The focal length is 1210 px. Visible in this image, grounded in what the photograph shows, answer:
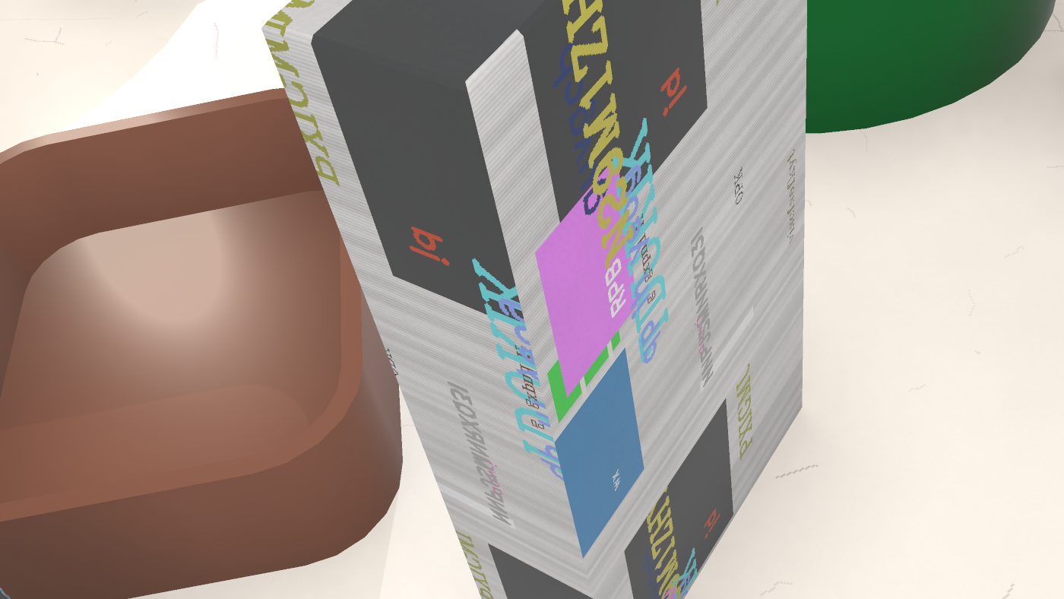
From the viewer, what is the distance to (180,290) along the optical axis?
0.369 m

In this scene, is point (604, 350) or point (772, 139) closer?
point (604, 350)

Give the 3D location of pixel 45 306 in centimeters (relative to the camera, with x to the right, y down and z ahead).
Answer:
(-15.0, 0.2, 37.4)

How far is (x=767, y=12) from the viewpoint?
0.672ft

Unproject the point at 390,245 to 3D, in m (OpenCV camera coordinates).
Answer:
(-0.021, -0.008, 0.177)

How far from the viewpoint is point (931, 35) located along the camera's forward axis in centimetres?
35.1

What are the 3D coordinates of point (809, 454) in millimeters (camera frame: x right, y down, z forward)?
(68, 38, 299)

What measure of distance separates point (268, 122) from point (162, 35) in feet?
0.426

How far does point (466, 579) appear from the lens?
0.953 ft

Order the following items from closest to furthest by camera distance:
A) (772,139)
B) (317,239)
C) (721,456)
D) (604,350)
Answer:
(604,350), (772,139), (721,456), (317,239)

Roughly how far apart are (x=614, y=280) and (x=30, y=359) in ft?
0.772

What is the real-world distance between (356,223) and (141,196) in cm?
23.0

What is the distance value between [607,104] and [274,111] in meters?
0.219

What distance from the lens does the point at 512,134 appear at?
151 mm

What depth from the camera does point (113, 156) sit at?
37.2 centimetres

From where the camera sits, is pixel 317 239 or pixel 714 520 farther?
pixel 317 239

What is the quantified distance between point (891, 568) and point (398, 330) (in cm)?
14.2

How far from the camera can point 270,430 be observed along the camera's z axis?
0.327m

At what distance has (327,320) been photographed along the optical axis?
0.351 meters

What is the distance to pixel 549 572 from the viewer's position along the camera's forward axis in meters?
0.232

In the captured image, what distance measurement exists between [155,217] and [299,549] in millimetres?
145

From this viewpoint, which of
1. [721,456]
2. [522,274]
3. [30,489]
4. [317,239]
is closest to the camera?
[522,274]
